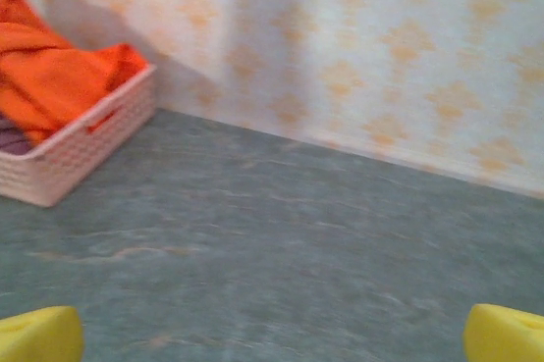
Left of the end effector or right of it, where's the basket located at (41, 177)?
left
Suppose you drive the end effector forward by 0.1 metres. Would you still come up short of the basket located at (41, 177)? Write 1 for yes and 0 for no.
1
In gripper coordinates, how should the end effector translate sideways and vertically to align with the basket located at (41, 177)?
left 0.256 metres / down 0.111 metres
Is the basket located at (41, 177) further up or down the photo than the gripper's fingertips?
up
